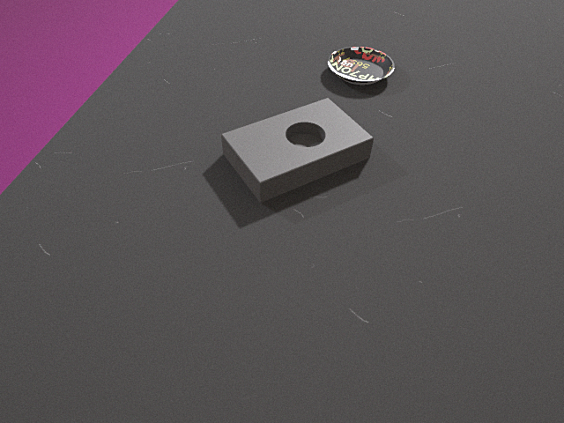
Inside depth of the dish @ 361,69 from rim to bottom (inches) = 0.3
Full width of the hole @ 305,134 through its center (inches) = 1.1
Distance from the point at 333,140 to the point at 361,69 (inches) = 4.8
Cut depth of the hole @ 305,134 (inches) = 0.4
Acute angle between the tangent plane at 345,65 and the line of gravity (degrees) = 89
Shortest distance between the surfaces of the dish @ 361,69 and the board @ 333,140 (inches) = 1.7
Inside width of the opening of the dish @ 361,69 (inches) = 2.1
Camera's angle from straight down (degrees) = 42
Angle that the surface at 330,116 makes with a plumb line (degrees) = 90
